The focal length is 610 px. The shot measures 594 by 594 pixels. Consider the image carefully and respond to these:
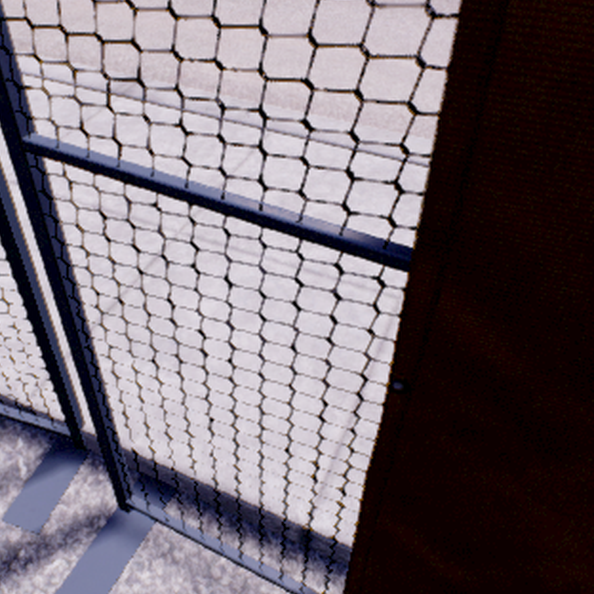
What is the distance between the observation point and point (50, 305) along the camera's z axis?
2.89 meters

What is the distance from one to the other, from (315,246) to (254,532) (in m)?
1.53

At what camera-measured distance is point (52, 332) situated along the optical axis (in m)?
2.04

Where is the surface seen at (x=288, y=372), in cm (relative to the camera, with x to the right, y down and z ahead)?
(-4, 32, 267)

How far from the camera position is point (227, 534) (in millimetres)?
2306

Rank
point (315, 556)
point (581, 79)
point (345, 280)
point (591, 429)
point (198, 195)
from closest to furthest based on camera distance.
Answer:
point (581, 79) < point (591, 429) < point (198, 195) < point (315, 556) < point (345, 280)

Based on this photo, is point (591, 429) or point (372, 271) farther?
point (372, 271)

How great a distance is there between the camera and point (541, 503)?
1086 mm

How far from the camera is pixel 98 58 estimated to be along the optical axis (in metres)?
5.59

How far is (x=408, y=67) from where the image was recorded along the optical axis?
222 inches

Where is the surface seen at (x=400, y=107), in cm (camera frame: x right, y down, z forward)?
(86, -160, 506)

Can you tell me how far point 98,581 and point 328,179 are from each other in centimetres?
252

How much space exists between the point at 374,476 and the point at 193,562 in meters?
1.29

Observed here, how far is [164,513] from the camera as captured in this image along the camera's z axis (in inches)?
88.3

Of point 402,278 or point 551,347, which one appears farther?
point 402,278

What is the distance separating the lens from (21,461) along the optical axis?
8.08ft

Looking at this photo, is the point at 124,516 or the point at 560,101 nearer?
the point at 560,101

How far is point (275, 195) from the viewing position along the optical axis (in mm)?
3625

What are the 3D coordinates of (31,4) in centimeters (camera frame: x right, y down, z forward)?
(-301, -332, 657)

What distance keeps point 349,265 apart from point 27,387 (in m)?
1.65

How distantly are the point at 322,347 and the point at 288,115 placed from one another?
7.09 feet

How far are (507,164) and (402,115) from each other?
4.52 meters

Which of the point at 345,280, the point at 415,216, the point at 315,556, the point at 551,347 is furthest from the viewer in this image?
the point at 415,216
